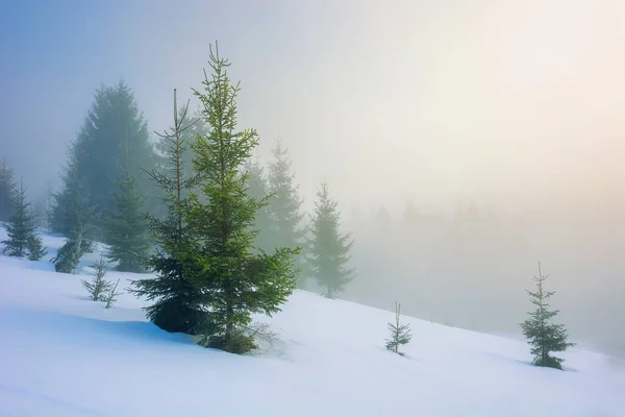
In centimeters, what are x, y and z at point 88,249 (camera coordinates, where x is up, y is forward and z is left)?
(-267, 1917, 1457)

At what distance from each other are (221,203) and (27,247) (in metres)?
20.5

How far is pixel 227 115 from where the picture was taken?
740 cm

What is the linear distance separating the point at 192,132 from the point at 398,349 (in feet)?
105

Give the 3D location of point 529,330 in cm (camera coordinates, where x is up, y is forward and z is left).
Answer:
(-617, 1489, -1095)

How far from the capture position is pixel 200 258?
6.14 meters

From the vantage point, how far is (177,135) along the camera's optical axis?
857 cm

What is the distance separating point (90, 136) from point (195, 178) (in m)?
31.9

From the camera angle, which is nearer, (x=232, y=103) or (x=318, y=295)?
(x=232, y=103)

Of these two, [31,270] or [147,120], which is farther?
[147,120]

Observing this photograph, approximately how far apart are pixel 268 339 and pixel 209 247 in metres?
3.00

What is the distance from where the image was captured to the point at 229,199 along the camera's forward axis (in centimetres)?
670

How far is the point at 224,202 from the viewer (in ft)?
22.2

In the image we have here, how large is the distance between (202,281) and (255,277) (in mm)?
1167

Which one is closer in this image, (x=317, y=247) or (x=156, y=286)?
(x=156, y=286)

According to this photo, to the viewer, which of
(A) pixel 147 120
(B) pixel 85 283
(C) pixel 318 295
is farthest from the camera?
(A) pixel 147 120

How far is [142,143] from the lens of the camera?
32031mm

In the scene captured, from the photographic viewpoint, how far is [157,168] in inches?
1287

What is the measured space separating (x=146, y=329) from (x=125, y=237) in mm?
14936

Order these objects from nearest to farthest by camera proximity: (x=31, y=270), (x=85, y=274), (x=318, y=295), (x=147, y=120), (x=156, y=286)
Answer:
(x=156, y=286) < (x=31, y=270) < (x=85, y=274) < (x=318, y=295) < (x=147, y=120)

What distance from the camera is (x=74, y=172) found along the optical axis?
2877cm

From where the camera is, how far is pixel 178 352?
568cm

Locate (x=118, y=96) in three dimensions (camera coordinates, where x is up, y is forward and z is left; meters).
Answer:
(11.95, 31.53, 20.73)
